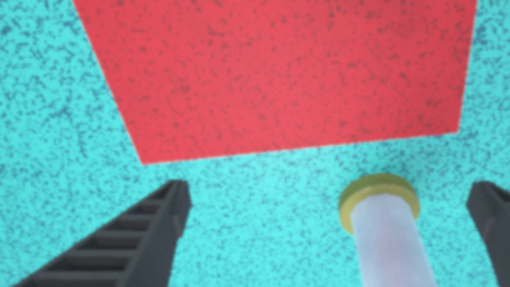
find the forward offset of the spot at pixel x=365, y=139 from the fingertips along the tool axis
Round it.
0.24 m along the approach axis.

From the jaws, how far left or right is the spot at pixel x=365, y=139? Round it.
0.06 m right, roughly.

